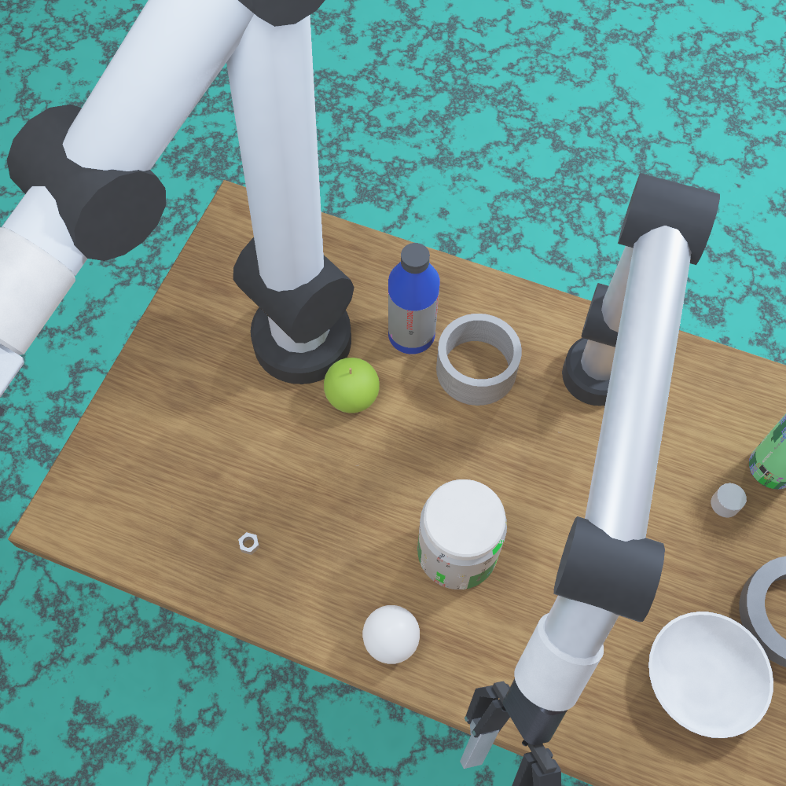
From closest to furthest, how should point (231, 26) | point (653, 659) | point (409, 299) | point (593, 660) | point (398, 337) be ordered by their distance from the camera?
point (231, 26) < point (593, 660) < point (653, 659) < point (409, 299) < point (398, 337)

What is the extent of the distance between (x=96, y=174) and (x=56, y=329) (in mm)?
1572

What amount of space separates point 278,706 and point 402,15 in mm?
1865

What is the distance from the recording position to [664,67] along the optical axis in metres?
2.60

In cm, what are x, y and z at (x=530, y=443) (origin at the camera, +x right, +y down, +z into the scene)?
(15.5, 5.7, 108.0)

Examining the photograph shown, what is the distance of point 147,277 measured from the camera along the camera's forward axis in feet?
7.50

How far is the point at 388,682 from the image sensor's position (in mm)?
962

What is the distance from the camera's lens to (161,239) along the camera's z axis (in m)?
2.34

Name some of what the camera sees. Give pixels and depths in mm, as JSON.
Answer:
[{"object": "bottle", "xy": [413, 300], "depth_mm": 1028}, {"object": "jar", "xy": [460, 534], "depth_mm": 916}]

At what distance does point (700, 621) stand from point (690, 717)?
9.4 cm

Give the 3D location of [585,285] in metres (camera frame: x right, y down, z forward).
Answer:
(0.456, -0.254, 2.283)

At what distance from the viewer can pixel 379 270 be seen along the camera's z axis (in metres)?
1.18

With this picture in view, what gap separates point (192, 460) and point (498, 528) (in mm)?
360

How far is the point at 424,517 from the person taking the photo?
0.93 metres

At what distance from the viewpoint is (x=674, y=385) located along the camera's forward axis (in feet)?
3.65

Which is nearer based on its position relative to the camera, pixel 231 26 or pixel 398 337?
pixel 231 26

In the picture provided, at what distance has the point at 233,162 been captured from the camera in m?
2.44

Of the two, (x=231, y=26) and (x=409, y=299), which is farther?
(x=409, y=299)
